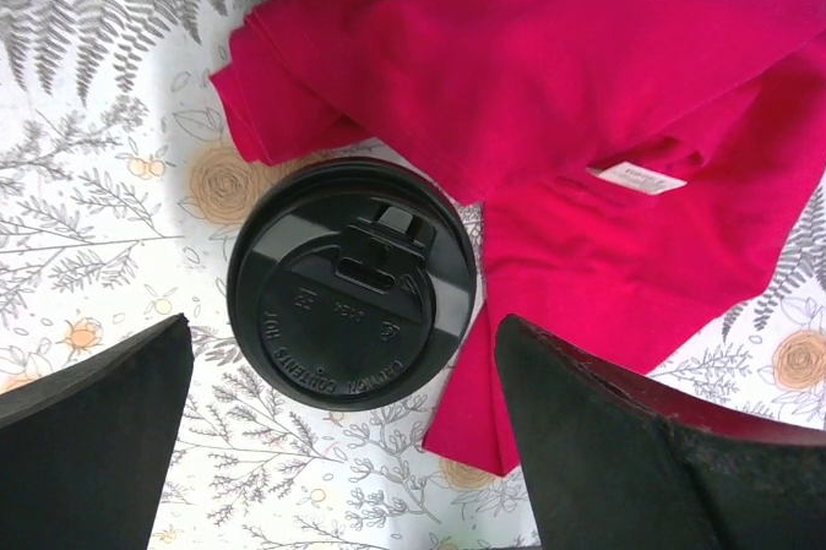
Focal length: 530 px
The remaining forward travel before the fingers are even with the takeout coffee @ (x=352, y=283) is 2.5 centimetres.
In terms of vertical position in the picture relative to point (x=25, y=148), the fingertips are further down.
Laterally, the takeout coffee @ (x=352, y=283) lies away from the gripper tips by 0.3 centimetres to the right.
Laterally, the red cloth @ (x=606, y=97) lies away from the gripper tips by 10.1 centimetres to the right.
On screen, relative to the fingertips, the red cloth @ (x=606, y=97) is higher.
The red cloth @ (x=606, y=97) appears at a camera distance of 20.3 centimetres.
